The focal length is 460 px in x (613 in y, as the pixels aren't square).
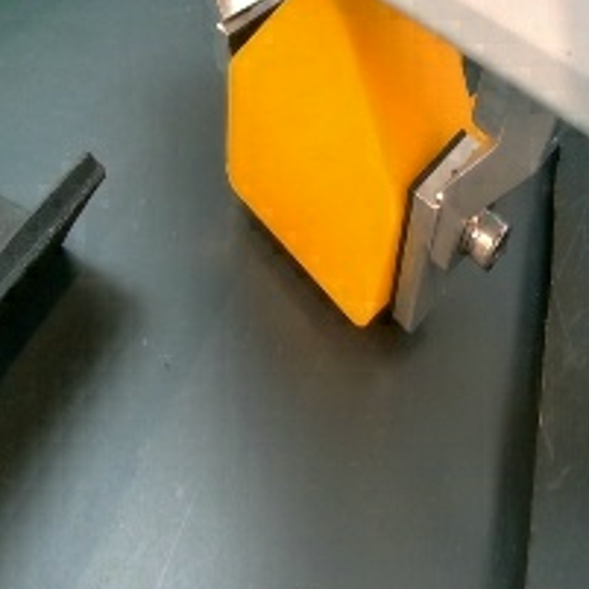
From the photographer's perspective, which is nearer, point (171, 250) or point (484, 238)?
point (484, 238)

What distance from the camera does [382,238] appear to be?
11.6cm

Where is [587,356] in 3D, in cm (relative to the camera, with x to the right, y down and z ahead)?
(7.8, 1.2, 11.8)

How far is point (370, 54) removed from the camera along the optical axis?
107mm

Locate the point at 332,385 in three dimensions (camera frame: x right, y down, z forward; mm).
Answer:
(11, 20, 131)

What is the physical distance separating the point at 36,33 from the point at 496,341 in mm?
210

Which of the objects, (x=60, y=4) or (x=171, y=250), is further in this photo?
(x=60, y=4)

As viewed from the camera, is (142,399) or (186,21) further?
(186,21)

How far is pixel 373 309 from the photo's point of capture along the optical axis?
0.421 ft

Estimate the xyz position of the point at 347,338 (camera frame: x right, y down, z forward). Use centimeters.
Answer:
(1.6, 1.0, 13.9)

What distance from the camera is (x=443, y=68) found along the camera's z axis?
120 mm

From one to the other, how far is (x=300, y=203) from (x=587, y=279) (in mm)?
87

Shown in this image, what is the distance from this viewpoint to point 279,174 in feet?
0.44

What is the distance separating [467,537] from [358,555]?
0.03 metres

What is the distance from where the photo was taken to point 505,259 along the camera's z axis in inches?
6.24

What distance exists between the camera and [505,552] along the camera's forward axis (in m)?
0.11

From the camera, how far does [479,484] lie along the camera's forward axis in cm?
11.9

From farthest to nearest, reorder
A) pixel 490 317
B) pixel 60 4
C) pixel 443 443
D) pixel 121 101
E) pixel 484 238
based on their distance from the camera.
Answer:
pixel 60 4, pixel 121 101, pixel 490 317, pixel 443 443, pixel 484 238

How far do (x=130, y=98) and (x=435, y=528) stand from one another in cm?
16.2

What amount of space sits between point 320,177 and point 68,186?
0.06 meters

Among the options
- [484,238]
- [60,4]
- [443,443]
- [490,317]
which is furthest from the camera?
[60,4]

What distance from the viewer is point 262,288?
0.14 metres
